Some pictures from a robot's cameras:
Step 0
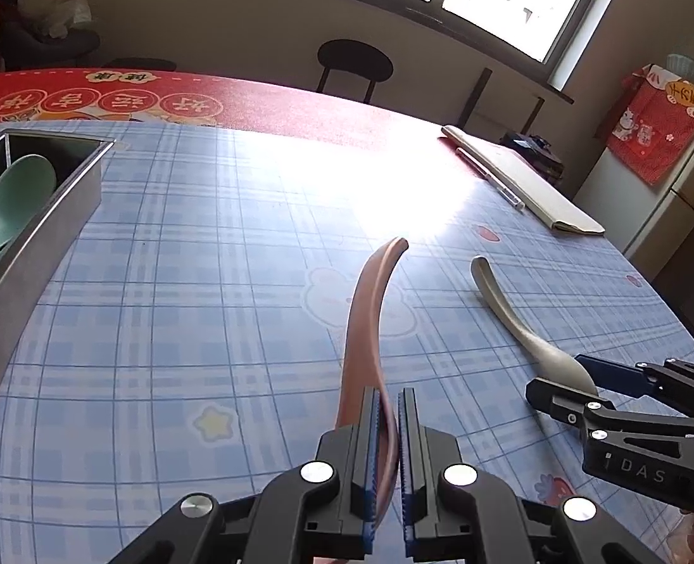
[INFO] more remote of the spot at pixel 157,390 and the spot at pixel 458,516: the spot at pixel 157,390
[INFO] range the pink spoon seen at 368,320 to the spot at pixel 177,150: 0.240 meters
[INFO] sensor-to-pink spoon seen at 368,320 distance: 0.143 meters
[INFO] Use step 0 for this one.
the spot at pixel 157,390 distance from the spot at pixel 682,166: 1.881 meters
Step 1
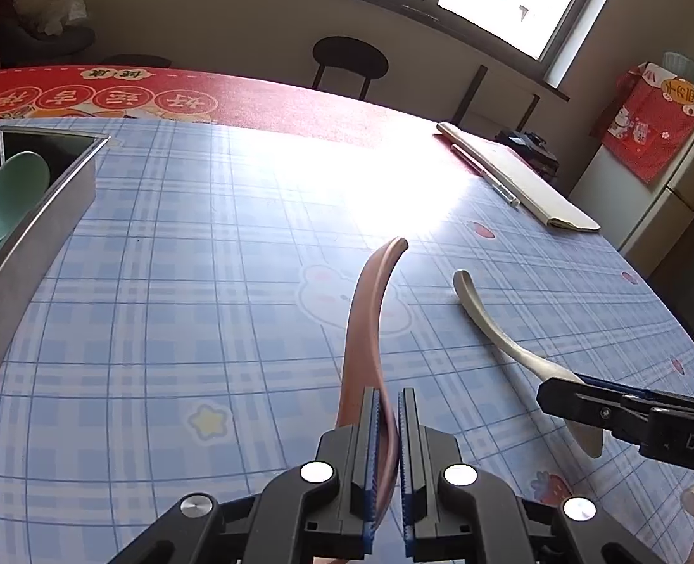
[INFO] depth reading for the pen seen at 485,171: 0.478 meters
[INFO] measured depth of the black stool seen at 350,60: 1.082 meters
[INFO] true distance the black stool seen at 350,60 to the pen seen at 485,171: 0.833 meters
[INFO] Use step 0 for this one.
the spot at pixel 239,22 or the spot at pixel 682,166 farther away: the spot at pixel 682,166
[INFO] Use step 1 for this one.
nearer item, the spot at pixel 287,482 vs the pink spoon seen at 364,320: the spot at pixel 287,482
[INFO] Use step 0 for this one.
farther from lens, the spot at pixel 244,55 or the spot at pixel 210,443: the spot at pixel 244,55
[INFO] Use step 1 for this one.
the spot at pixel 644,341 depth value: 0.311 meters
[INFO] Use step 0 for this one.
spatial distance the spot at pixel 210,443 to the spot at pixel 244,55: 1.218 meters
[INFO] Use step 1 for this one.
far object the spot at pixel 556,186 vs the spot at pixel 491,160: the spot at pixel 556,186
